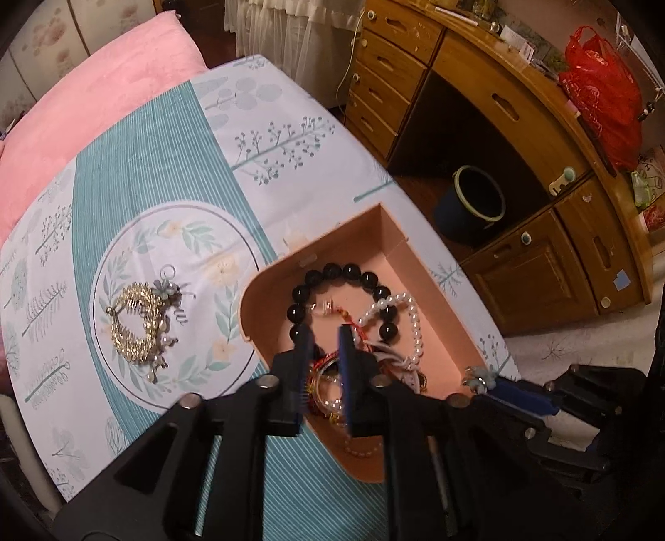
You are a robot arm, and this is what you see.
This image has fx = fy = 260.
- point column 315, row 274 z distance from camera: 20.0 centimeters.
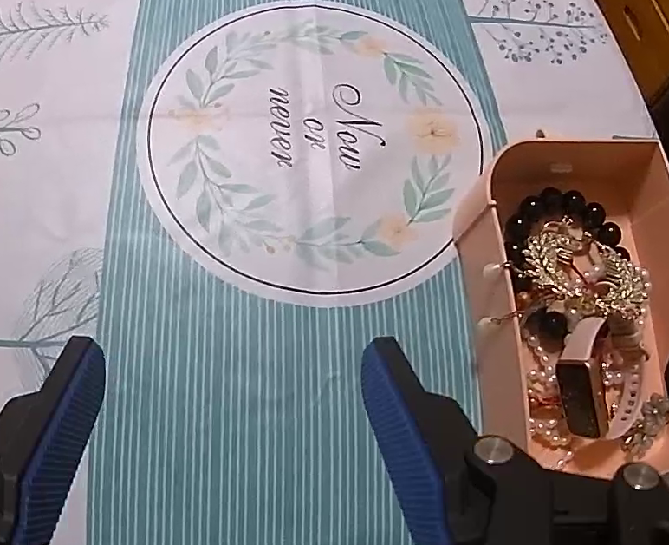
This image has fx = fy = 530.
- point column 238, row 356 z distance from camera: 25.0 centimeters.
